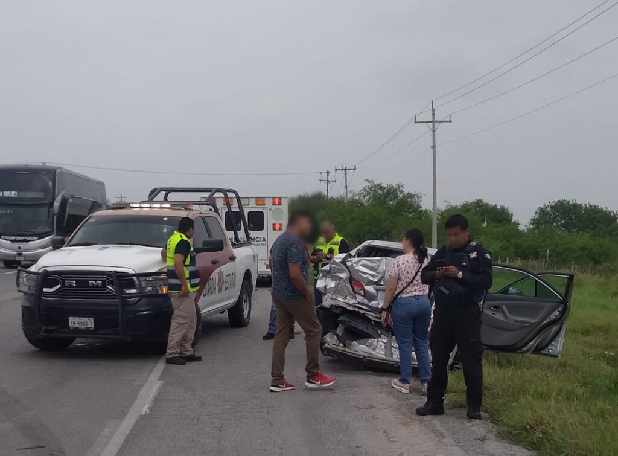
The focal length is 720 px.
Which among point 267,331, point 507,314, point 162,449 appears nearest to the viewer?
point 162,449

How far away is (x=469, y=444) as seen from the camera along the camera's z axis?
5.84 metres

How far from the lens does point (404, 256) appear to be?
25.4 feet

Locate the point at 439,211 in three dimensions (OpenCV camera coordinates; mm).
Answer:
(9317, -1211, 51500)

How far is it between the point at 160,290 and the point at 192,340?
789mm

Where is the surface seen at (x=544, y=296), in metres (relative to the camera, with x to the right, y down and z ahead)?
(2.74, 0.79, 8.38)

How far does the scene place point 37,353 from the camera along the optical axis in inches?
377

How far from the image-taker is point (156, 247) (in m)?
9.90

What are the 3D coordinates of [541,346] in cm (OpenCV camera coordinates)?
(255, 131, 789)

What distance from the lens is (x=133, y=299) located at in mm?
8852

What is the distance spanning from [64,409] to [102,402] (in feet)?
1.27

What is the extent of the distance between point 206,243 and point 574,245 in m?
43.4

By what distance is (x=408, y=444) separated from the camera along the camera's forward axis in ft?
19.1

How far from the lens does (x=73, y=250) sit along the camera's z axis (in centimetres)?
971

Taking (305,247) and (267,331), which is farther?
(267,331)

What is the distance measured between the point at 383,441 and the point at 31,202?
81.0ft

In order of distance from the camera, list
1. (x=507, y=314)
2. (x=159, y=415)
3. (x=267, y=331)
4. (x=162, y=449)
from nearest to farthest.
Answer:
(x=162, y=449) → (x=159, y=415) → (x=507, y=314) → (x=267, y=331)

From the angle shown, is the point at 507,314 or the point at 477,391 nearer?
the point at 477,391

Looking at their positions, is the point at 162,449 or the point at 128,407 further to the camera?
the point at 128,407

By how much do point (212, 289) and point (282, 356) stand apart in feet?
10.8

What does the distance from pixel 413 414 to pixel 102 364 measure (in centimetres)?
418

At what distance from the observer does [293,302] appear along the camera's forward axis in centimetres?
748

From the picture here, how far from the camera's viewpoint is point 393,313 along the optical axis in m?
7.68
